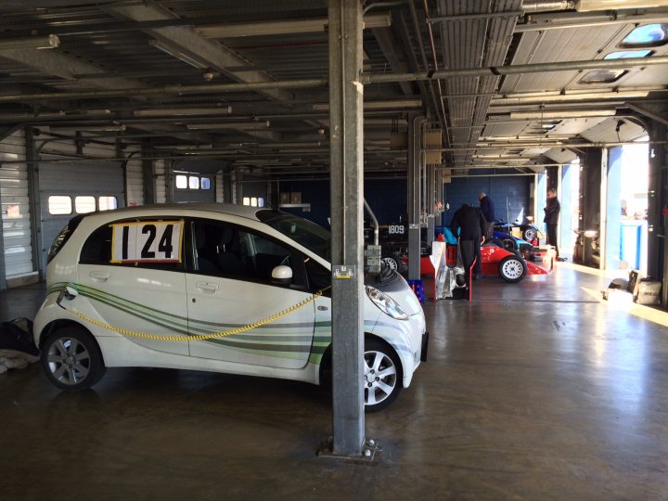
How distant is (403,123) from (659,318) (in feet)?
21.4

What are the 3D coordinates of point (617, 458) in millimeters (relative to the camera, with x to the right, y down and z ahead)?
(2046, 1503, 3893)

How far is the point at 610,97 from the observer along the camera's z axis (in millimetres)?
9508

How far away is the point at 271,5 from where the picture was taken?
5359mm

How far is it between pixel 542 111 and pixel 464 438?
310 inches

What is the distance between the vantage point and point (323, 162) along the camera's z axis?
77.2ft

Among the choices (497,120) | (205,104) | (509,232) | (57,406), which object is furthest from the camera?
(509,232)

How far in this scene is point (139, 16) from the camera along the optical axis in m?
5.33

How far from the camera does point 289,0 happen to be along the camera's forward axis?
5.25 metres

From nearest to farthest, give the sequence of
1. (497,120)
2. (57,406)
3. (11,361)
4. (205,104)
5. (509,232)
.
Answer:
(57,406)
(11,361)
(205,104)
(497,120)
(509,232)

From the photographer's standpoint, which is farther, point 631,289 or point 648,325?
point 631,289

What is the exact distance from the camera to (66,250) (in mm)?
5371

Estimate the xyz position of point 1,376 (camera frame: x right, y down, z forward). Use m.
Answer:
(-3.67, 1.39, 5.95)

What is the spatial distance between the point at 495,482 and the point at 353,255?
1793mm

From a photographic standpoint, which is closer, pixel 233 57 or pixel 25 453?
pixel 25 453

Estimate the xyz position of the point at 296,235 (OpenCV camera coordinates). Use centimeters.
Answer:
(-36, -15, 516)

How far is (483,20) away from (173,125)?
9505mm

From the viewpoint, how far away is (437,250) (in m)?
11.0

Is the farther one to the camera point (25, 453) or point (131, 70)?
point (131, 70)

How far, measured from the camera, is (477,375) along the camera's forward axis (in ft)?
19.0

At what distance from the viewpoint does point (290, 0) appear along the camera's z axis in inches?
207

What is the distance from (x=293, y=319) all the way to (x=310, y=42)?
379 cm

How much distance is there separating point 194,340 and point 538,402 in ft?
10.6
